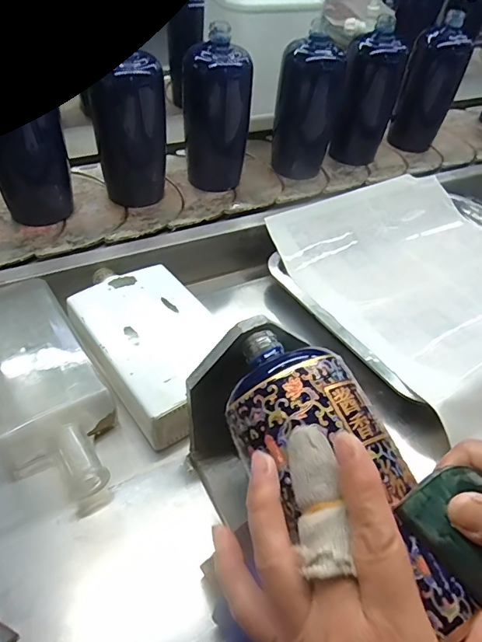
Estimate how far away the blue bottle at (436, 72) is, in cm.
72.5
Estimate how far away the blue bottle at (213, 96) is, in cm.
58.3
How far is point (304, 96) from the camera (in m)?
0.598
